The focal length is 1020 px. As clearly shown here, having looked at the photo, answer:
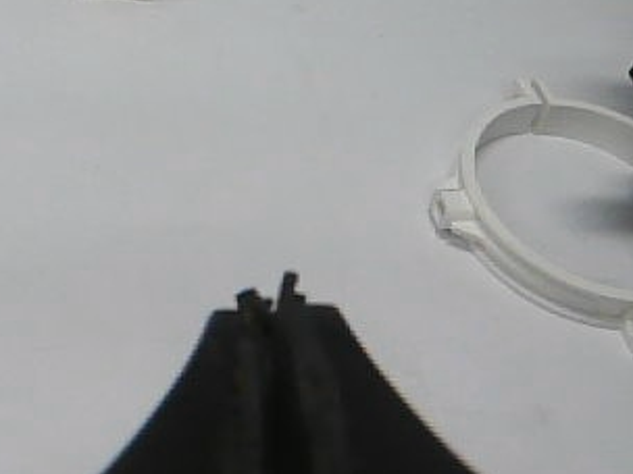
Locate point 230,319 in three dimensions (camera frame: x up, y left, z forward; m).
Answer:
(-0.010, 0.011, 0.126)

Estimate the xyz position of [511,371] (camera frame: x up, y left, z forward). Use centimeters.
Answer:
(-5.3, -7.7, 41.8)

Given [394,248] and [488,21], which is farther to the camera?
[488,21]

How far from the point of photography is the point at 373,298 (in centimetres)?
42.6

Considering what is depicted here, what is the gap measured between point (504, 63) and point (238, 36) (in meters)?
0.15

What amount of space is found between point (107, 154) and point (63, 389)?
0.12 metres

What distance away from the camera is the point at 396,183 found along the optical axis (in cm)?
47.1

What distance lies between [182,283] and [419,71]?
19.3 centimetres

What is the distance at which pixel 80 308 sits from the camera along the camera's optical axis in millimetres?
388

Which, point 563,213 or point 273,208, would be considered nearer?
point 273,208

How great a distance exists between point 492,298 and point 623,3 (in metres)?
0.26

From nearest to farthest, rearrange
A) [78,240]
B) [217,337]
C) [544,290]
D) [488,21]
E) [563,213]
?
[217,337] < [78,240] < [544,290] < [563,213] < [488,21]

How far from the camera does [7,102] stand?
446 millimetres

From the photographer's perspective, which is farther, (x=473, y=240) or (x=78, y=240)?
(x=473, y=240)

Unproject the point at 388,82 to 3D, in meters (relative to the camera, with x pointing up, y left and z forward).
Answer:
(0.079, -0.037, 0.516)

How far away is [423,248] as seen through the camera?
0.45 meters

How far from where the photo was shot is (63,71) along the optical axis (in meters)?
0.47

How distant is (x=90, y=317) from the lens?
38.7 cm

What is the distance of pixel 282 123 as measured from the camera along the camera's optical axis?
479mm

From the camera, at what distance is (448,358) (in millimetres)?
415

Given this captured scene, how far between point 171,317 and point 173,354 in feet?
0.05

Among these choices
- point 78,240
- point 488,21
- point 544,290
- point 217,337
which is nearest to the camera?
point 217,337

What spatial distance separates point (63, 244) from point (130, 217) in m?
0.03
